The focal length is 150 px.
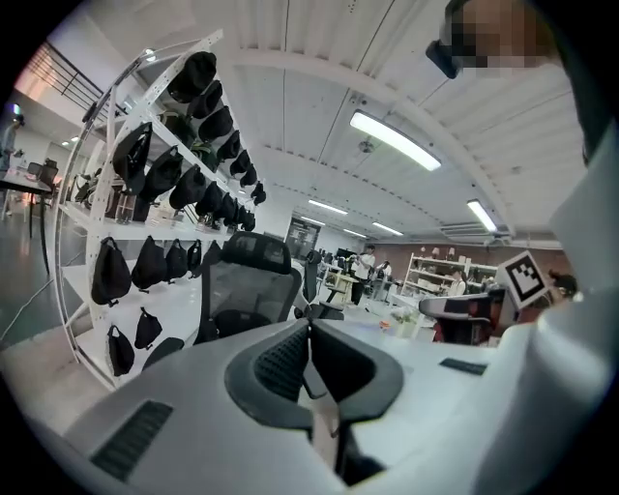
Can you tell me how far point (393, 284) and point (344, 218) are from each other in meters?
2.917

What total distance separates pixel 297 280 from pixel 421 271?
15.826ft

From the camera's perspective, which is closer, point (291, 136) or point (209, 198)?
point (209, 198)

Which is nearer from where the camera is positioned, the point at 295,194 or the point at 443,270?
the point at 443,270

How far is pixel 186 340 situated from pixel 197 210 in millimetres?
1120

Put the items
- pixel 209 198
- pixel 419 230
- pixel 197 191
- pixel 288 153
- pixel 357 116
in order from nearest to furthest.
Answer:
pixel 197 191, pixel 209 198, pixel 357 116, pixel 288 153, pixel 419 230

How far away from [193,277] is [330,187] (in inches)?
148.54

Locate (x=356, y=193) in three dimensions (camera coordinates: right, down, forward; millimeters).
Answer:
(1298, -1465, 3744)

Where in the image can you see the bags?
[146,262]

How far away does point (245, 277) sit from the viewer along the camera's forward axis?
0.724 meters

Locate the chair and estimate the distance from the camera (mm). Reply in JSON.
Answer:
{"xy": [247, 291], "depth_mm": 717}

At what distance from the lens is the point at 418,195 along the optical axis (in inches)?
107.68

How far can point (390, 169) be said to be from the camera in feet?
7.593

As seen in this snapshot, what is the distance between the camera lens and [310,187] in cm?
419.7

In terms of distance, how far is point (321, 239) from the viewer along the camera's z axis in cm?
555.4

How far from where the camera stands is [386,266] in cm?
482.7

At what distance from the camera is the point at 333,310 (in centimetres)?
142.0

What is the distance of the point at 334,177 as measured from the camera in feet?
10.701

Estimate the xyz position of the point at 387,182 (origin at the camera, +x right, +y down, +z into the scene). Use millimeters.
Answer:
(1676, -1395, 2747)
